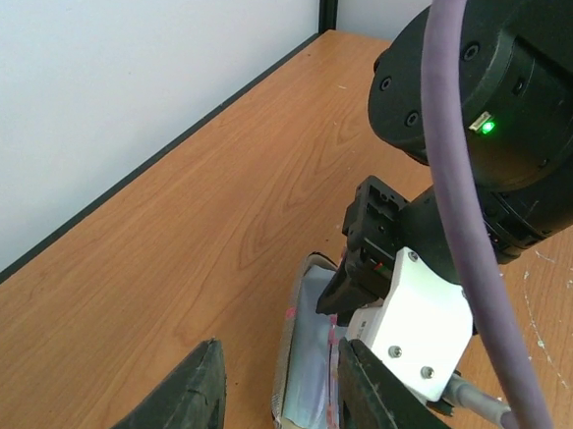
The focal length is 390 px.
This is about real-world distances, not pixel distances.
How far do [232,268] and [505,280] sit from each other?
267 mm

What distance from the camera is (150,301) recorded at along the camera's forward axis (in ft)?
1.182

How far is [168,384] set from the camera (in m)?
0.069

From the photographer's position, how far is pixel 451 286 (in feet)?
0.686

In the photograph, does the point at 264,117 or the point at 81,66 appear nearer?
the point at 81,66

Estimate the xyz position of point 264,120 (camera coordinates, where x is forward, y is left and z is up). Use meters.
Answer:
(0.574, 0.032, 0.140)

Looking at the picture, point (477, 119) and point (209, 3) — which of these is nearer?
point (477, 119)

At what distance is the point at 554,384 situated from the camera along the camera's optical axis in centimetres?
30.5

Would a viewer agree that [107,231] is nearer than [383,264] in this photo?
No

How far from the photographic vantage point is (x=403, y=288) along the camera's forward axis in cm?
18.8

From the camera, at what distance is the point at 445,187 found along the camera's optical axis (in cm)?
8.3

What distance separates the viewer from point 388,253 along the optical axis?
20.9 cm

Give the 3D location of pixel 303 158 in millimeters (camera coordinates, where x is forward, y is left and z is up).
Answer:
(510, -22, 74)

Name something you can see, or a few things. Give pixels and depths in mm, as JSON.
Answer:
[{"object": "open case", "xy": [296, 301], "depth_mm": 305}]

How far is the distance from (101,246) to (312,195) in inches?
9.57

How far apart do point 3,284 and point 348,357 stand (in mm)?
419

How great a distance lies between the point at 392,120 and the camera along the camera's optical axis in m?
0.149

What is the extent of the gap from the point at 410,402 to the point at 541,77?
11.7 centimetres
